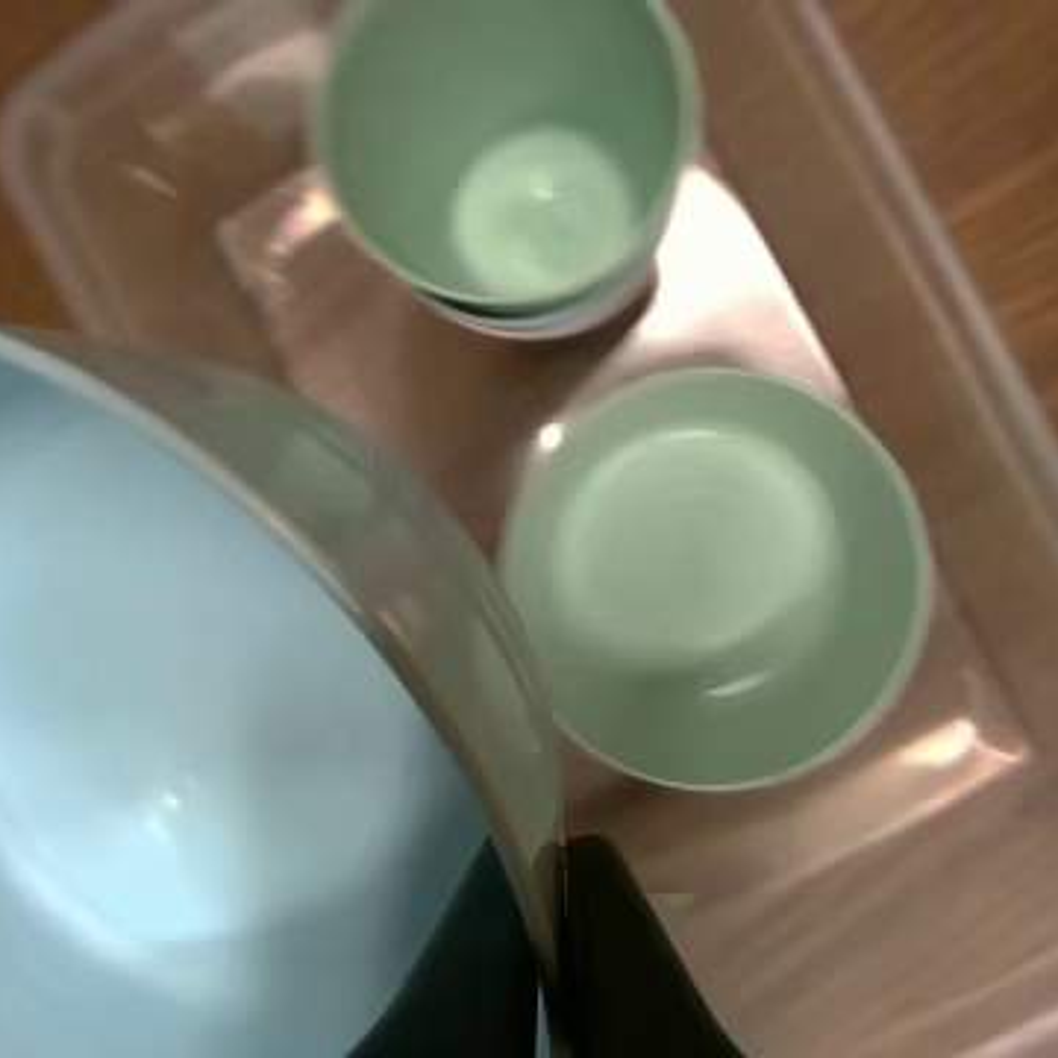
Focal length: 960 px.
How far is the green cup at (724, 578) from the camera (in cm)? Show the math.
Actual size ~ 12.4 cm
Edge pixels: (645, 379), (802, 772)
Apparent size = sqrt((802 - 645)**2 + (772 - 379)**2) = 423 px
Depth = focal length * actual size / apparent size = 960 * 12.4 / 423 = 28.1 cm
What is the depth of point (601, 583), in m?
0.305
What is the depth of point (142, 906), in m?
0.135
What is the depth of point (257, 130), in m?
0.322
